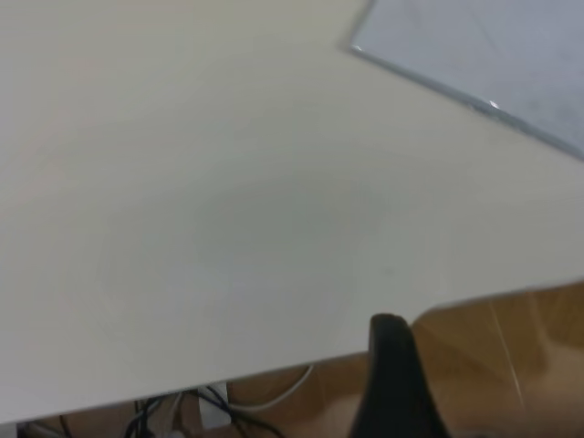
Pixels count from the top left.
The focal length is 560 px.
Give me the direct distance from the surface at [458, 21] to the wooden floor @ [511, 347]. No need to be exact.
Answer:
About 89 cm
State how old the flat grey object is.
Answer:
Can't tell from the photo.
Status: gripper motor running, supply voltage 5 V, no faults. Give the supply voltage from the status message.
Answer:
5 V
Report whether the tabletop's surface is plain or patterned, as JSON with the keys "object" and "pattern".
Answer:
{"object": "tabletop", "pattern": "plain"}
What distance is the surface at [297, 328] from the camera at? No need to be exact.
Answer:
About 45 cm
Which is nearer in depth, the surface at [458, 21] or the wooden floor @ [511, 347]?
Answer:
The surface at [458, 21]
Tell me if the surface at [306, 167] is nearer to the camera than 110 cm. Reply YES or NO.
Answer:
YES
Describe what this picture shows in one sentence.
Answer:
A pale, mostly empty tabletop seen from above has a flat grey object at the upper right, with a shiny brown floor and tangled cables below its edge and a blurry dark gripper finger in the foreground.
